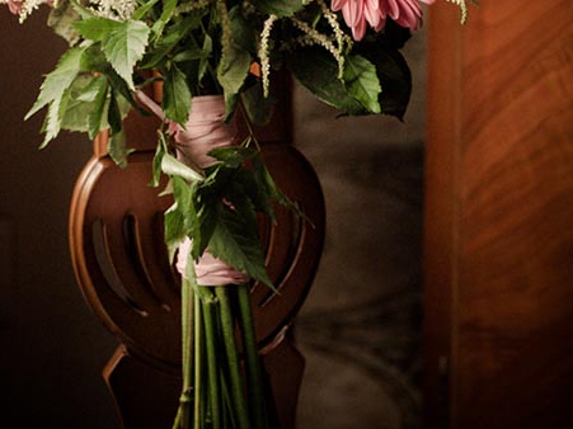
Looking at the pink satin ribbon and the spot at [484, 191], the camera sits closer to the pink satin ribbon.
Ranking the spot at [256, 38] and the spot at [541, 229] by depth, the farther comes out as the spot at [541, 229].
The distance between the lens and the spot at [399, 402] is 1278 mm.
